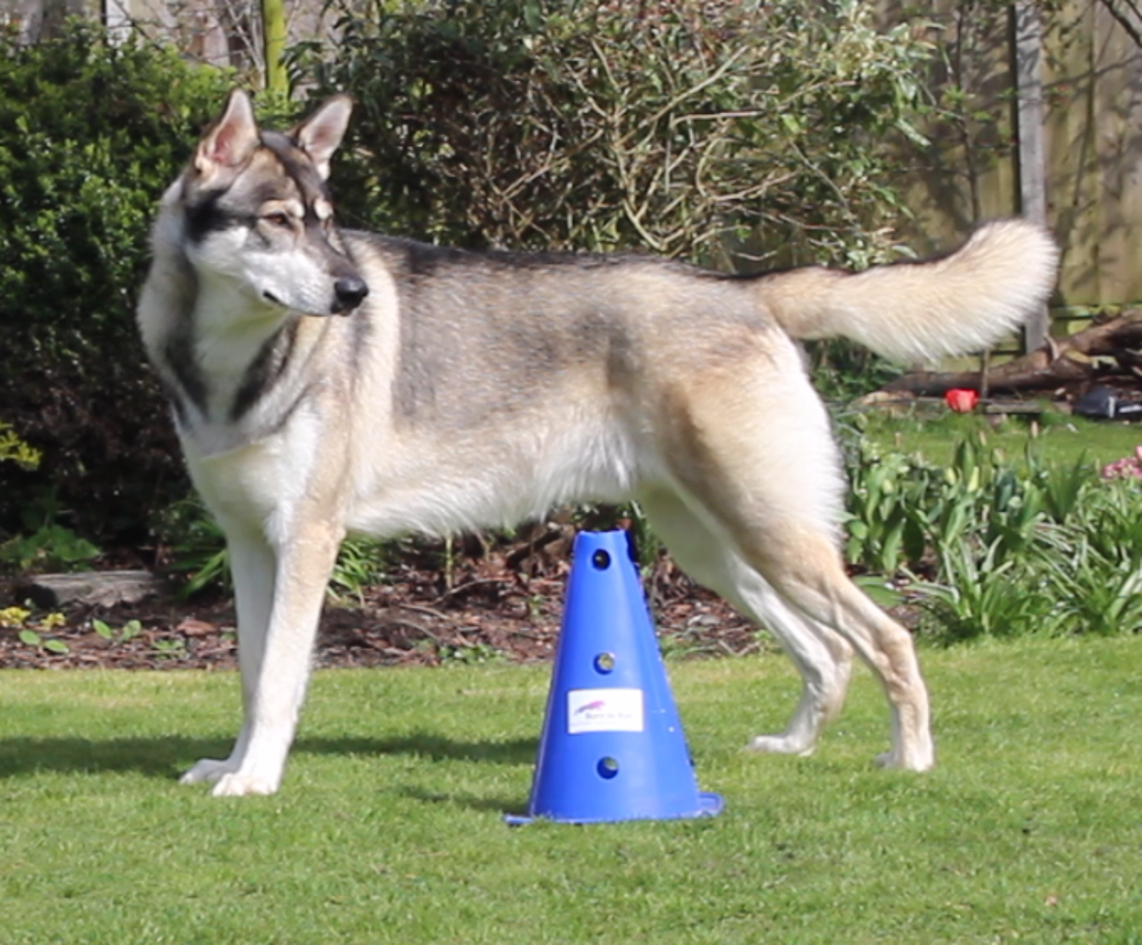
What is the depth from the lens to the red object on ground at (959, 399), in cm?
2006.1
